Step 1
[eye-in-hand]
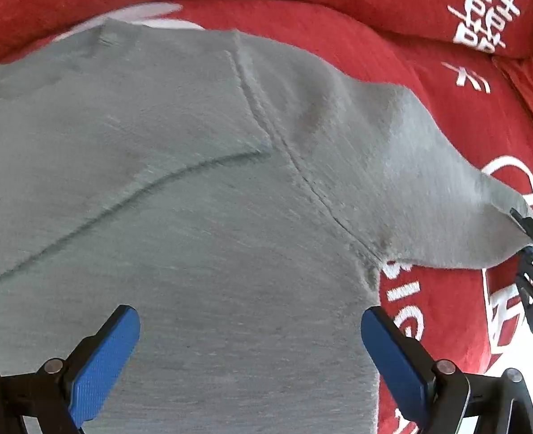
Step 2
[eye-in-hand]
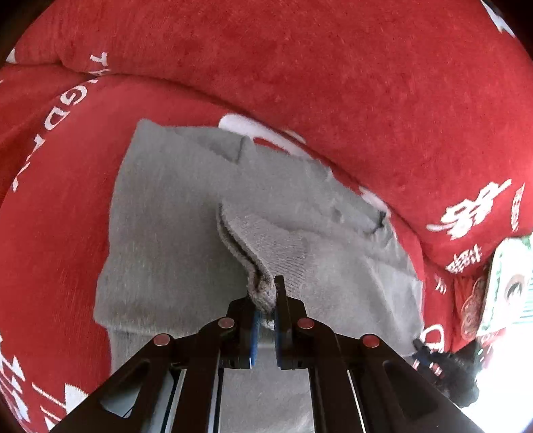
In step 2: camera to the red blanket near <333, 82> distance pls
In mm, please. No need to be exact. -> ~136 mm.
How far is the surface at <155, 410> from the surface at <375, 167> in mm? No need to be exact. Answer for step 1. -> ~196 mm.
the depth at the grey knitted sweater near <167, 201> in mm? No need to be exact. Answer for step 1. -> ~134 mm.
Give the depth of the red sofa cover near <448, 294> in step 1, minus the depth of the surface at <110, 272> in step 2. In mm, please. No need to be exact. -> 102 mm.
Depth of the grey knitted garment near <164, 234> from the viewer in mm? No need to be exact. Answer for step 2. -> ~120 mm.
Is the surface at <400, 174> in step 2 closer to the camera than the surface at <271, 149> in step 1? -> Nope.
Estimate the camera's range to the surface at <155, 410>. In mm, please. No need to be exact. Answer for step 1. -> ~111 mm.
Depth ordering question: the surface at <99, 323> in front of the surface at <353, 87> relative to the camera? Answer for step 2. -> Yep.
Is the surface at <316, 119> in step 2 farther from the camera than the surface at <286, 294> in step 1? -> Yep.
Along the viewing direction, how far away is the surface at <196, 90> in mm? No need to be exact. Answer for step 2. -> ~181 mm.
